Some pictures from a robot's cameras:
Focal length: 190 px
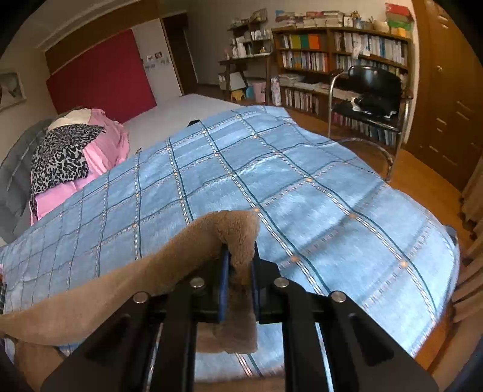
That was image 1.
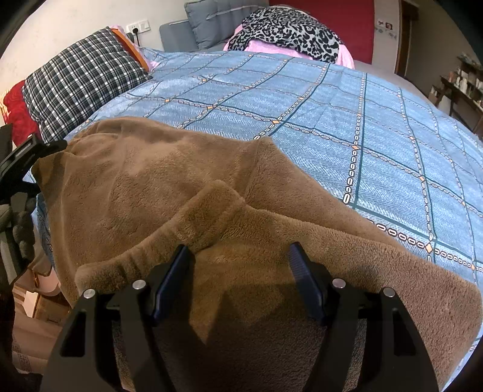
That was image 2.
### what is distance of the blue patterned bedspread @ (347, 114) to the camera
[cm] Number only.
29

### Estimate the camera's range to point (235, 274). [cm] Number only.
12

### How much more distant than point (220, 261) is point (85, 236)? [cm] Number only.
2

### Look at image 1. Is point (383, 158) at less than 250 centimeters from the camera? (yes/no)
Yes

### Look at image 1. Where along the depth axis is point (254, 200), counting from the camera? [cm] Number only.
37

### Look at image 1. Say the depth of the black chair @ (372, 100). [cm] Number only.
82

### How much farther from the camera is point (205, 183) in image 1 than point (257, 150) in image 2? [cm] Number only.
28

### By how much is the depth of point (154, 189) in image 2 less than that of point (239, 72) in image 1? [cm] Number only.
271

